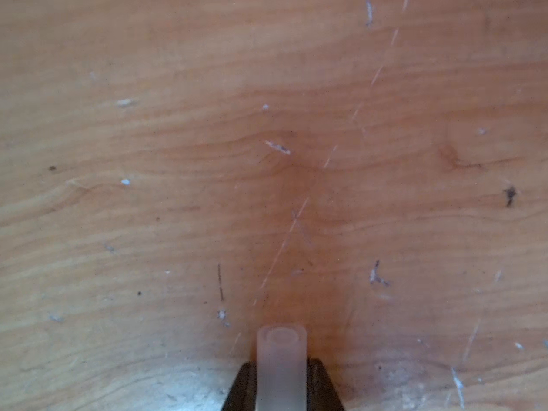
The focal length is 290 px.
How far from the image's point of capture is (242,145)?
9.4cm

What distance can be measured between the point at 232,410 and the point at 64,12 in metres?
0.12

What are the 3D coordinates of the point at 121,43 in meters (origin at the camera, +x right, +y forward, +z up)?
(-0.048, 0.095, 0.048)

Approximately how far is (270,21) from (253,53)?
10 mm

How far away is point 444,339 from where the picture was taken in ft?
0.30

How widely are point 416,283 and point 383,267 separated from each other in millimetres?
12

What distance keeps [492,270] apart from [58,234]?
14.2cm

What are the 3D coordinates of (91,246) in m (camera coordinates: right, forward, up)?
(-0.061, 0.099, -0.013)

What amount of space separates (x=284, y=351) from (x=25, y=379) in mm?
93

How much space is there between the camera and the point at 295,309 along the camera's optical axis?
0.314 feet

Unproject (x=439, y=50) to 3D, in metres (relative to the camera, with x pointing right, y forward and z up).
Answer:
(0.050, 0.088, 0.044)

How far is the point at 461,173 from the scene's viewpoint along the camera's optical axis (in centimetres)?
9.0

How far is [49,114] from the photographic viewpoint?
0.10 metres

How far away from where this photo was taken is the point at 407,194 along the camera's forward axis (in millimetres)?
91

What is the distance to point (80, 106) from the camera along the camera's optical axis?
0.318 feet

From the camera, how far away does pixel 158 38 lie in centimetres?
9.4

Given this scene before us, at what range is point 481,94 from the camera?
0.289 ft

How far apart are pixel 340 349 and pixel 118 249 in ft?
0.26
